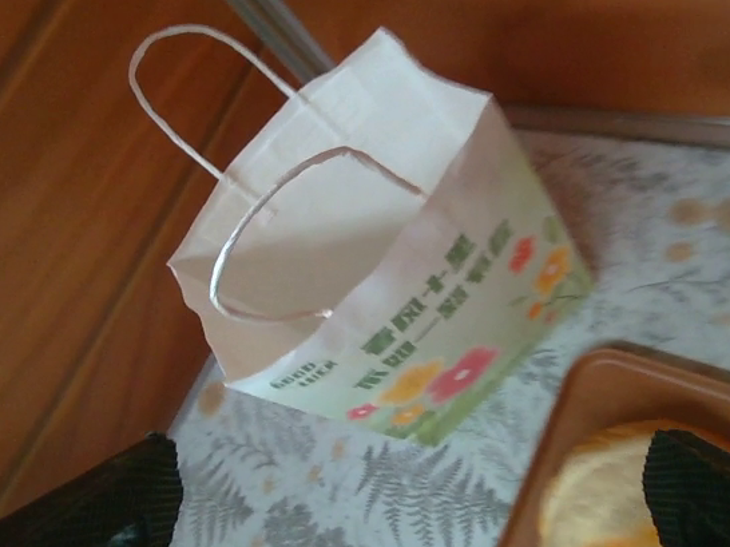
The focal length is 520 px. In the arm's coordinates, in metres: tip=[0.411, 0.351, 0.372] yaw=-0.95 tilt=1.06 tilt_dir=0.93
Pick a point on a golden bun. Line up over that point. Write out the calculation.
Golden bun: pixel (615, 523)
Where the gripper would land: (642, 539)
Error right in the image ≈ -0.014 m
Error up in the image ≈ 0.010 m
Image right, in the arm's axes = (cos(yaw), sin(yaw)) = (cos(-0.95), sin(-0.95)) = (0.582, -0.813)
Image up, in the arm's axes = (-sin(yaw), cos(yaw)) = (0.813, 0.582)
Move = error right × image right + error up × image up = -0.014 × (0.582, -0.813) + 0.010 × (0.813, 0.582) = (0.000, 0.017) m
Target = tip + move = (0.411, 0.351) + (0.000, 0.017) = (0.411, 0.368) m
Distance to move = √(0.000² + 0.017²) = 0.017 m
Already lined up (within 0.02 m)? 0.017 < 0.02, so yes
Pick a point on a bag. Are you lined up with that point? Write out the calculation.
Bag: pixel (375, 228)
Where the gripper would land: (642, 539)
Error right in the image ≈ -0.132 m
Error up in the image ≈ 0.219 m
Image right, in the arm's axes = (cos(yaw), sin(yaw)) = (cos(-0.95), sin(-0.95)) = (0.582, -0.813)
Image up, in the arm's axes = (-sin(yaw), cos(yaw)) = (0.813, 0.582)
Move = error right × image right + error up × image up = -0.132 × (0.582, -0.813) + 0.219 × (0.813, 0.582) = (0.101, 0.235) m
Target = tip + move = (0.411, 0.351) + (0.101, 0.235) = (0.512, 0.586) m
Distance to move = √(0.101² + 0.235²) = 0.256 m
Lined up (within 0.02 m)? 0.256 ≥ 0.02, so no
